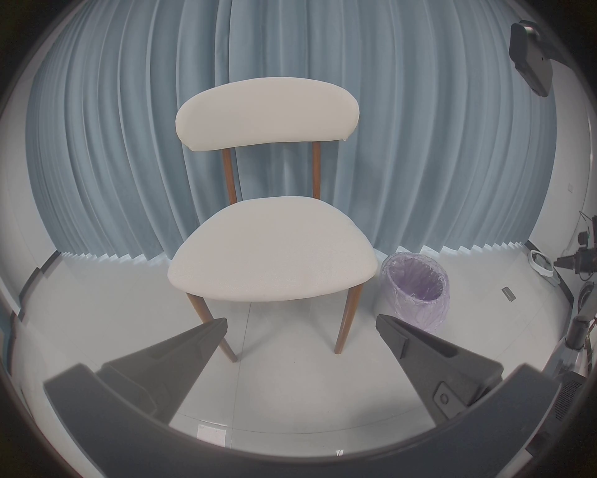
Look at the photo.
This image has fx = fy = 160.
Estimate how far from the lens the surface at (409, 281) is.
21.8 in

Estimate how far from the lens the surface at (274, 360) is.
19.4 in

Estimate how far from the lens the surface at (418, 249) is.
33.5 in

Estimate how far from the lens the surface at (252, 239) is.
12.5 in

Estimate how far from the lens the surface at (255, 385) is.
16.4 in

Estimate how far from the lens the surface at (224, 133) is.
13.4 in

